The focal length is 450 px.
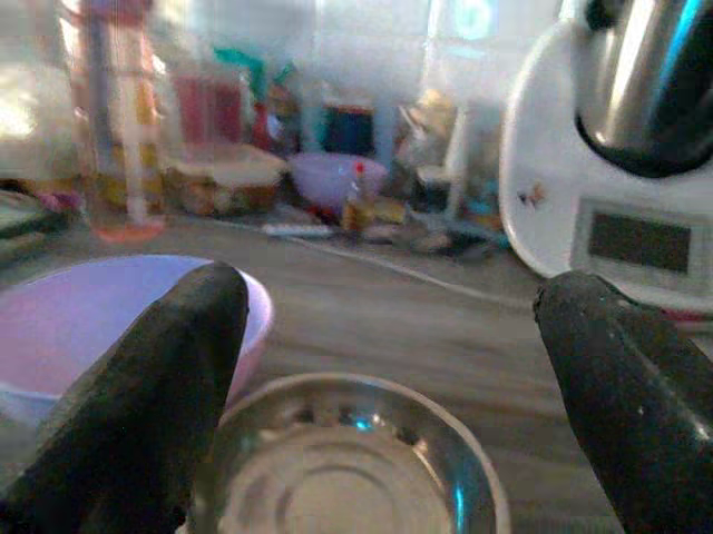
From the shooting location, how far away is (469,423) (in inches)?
10.50

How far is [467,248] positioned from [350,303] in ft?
0.643

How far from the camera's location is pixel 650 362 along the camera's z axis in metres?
0.065

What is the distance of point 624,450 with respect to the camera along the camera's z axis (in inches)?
2.71

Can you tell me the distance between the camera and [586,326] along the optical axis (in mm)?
79

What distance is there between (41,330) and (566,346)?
25.4cm

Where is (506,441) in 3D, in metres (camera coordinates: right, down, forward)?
(0.085, 0.102, 0.256)

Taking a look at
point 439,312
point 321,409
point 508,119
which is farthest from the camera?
point 508,119

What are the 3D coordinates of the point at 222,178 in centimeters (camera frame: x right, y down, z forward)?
(-15.7, -9.8, 52.2)

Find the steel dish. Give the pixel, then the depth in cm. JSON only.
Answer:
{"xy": [351, 474], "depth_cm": 21.7}

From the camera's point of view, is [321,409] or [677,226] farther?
[677,226]

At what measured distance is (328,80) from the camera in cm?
74.7

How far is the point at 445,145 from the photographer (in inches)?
25.96

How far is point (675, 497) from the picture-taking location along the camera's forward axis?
0.197 ft

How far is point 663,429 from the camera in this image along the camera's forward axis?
6.1 centimetres

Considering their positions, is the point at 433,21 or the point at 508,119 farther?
the point at 433,21

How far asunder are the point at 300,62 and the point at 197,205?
352mm

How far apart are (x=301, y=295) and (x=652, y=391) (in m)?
0.346
